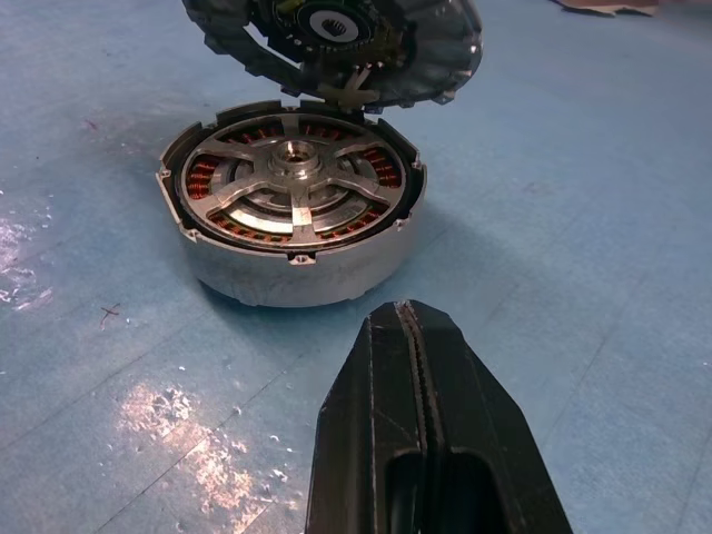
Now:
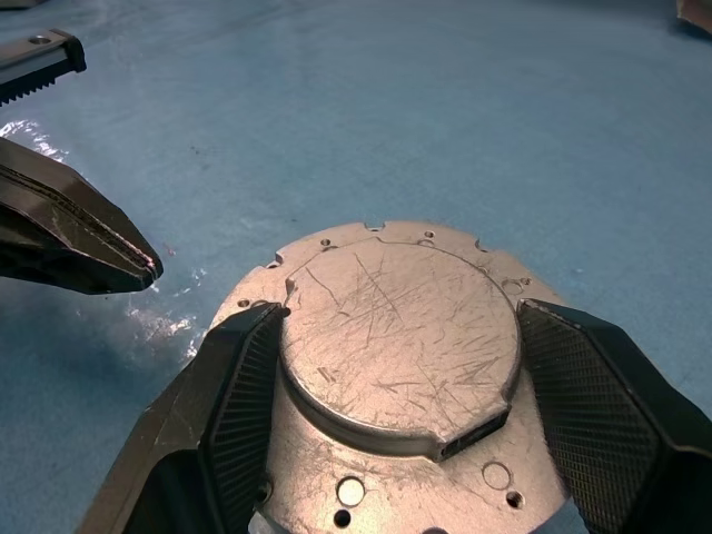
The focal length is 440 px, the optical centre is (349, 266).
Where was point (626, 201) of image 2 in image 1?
[460, 99]
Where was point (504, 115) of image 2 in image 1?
hidden
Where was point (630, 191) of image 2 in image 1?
[463, 93]
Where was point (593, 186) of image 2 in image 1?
hidden
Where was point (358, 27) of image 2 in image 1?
out of view
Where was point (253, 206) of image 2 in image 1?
[163, 98]
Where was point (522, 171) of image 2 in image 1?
hidden
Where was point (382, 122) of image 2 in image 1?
hidden
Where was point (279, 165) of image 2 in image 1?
[184, 69]
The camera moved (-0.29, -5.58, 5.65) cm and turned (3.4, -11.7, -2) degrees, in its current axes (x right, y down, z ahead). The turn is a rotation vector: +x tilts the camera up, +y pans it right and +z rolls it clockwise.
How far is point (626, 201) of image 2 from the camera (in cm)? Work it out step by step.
Match in image 1: (460, 99)
Lens distortion: small
Without the rotation = (460, 99) rotated by (-3.4, 11.7, 2) degrees = (565, 122)
Parallax in y = 122 - 201 = -79 px
Pixels from centre = 122 - 266 = -144 px
Depth = (focal length * move down - pixels from centre * move ahead) / parallax = (440 * (-5.58) - (-144) * 5.65) / (-79) = (-2455.2 - (-813.6)) / (-79) = -1641.6 / (-79) = 20.8 cm
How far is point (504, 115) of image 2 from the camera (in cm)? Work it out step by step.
Match in image 1: hidden, so can't triangulate
Depth by eye: about 27.8 cm
